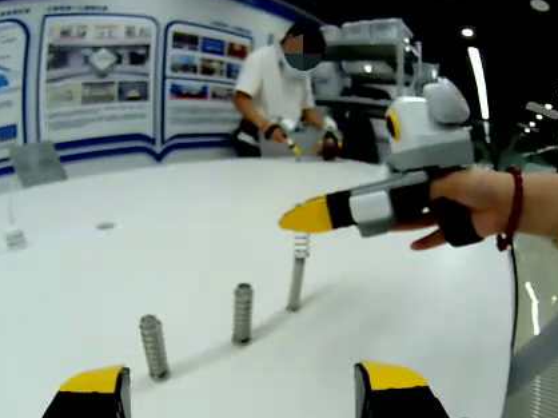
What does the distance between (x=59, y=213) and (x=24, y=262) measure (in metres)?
0.243

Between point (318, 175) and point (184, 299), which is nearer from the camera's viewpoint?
point (184, 299)

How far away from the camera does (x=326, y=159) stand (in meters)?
1.628

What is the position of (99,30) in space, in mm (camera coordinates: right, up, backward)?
(-1259, 1404, -1495)

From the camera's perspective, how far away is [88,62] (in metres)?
1.530

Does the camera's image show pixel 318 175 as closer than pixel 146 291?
No

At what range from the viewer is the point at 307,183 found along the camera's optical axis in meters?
0.929

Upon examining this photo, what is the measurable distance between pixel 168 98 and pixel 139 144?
47.2 centimetres

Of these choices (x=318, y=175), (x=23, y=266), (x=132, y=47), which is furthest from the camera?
(x=132, y=47)

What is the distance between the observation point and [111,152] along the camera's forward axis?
1.902 metres

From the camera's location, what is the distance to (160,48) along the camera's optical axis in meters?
1.927

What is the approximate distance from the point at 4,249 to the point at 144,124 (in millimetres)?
2001

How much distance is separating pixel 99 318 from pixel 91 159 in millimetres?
2060

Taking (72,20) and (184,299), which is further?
(72,20)

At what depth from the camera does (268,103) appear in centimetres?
152.9

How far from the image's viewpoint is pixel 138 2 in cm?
163.0

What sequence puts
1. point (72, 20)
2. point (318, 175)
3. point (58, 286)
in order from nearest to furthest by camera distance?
point (58, 286) < point (318, 175) < point (72, 20)

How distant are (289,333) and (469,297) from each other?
277 millimetres

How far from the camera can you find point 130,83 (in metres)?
1.842

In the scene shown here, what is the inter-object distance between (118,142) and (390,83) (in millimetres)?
3419

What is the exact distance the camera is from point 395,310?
291 millimetres

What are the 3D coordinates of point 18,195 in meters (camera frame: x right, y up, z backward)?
(-0.802, 0.067, -0.604)

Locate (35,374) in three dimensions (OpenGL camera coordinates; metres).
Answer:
(-0.191, -0.131, -0.133)
